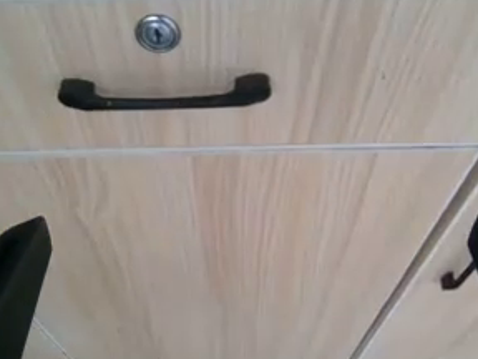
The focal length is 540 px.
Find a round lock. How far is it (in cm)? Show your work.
Pixel: (156, 32)
Edge pixels: (135, 34), (180, 34)
Apparent size = 180 − 135 = 45 px
Real size ≈ 2.5 cm
Distance = focal length × real size ÷ apparent size = 540 × 2.5 ÷ 45 = 30.0 cm
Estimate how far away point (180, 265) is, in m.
0.57
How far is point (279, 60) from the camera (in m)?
0.32
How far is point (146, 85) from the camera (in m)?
0.33
